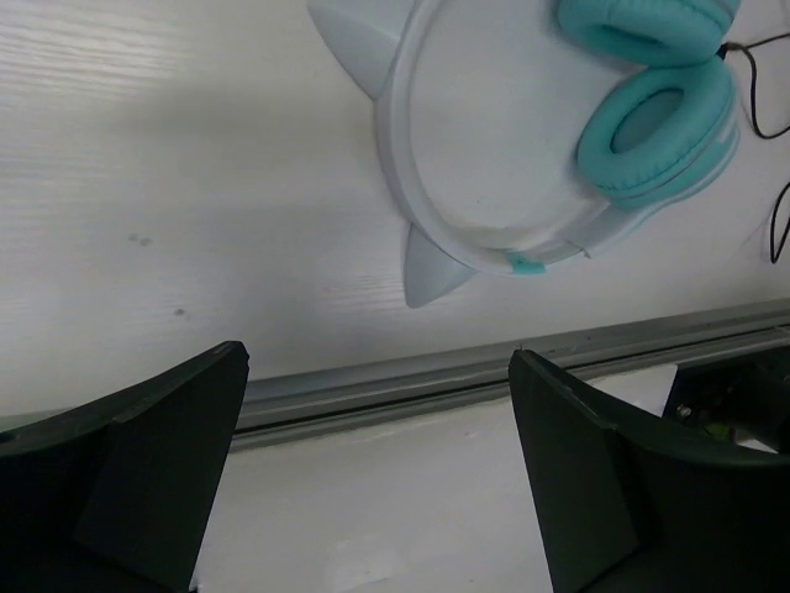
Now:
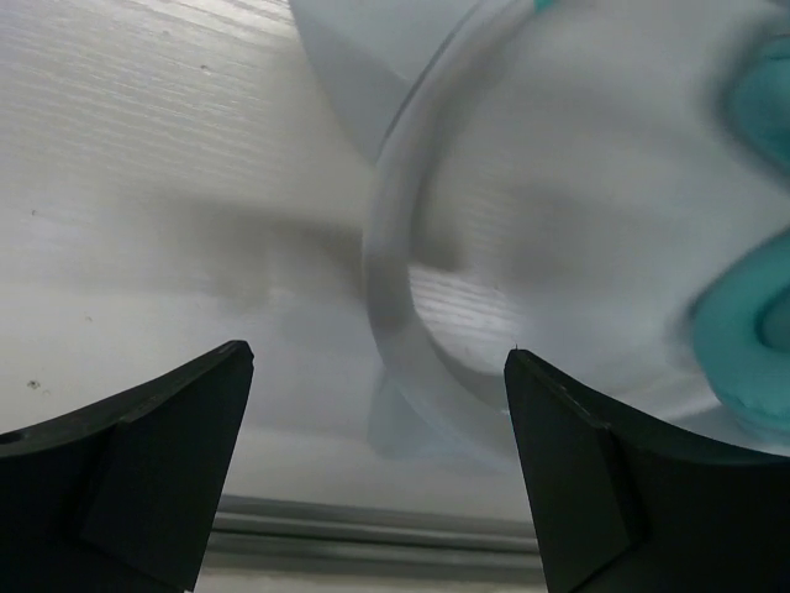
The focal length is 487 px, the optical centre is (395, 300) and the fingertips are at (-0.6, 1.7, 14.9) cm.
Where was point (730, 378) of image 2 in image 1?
[604, 176]
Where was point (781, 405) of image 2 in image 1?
[636, 174]
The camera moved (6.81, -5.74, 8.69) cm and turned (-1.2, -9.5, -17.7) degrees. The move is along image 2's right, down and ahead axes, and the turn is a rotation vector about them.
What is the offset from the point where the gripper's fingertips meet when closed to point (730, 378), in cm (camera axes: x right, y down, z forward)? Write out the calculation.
Same point in image 1: (604, 176)
Lens distortion: small
Without the rotation = (604, 176) rotated by (1.2, 9.5, 17.7) degrees = (742, 242)
Parallax in y = 242 - 378 = -136 px
Pixels from centre = 242 - 300 = -58 px
Depth = (focal length * move down - pixels from centre * move ahead) / parallax = (487 * (-5.74) - (-58) * 8.69) / (-136) = (-2795.38 - (-504.02)) / (-136) = -2291.36 / (-136) = 16.8 cm
Right of the camera ≈ 11.7 cm
Down from the camera ≈ 2.7 cm
Offset = (right, down, depth) - fingertips = (11.7, 2.7, 16.8) - (-0.6, 1.7, 14.9) = (12.3, 1.0, 1.9) cm
Is that point where the fingertips would close? no
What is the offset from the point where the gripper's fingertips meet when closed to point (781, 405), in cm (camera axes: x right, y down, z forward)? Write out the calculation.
Same point in image 1: (636, 174)
Lens distortion: small
Without the rotation = (636, 174) rotated by (1.2, 9.5, 17.7) degrees = (780, 251)
Parallax in y = 251 - 405 = -154 px
Pixels from centre = 251 - 300 = -49 px
Depth = (focal length * move down - pixels from centre * move ahead) / parallax = (487 * (-5.74) - (-49) * 8.69) / (-154) = (-2795.38 - (-425.81)) / (-154) = -2369.57 / (-154) = 15.4 cm
Right of the camera ≈ 12.4 cm
Down from the camera ≈ 3.4 cm
Offset = (right, down, depth) - fingertips = (12.4, 3.4, 15.4) - (-0.6, 1.7, 14.9) = (13.0, 1.7, 0.5) cm
Is that point where the fingertips would close? no
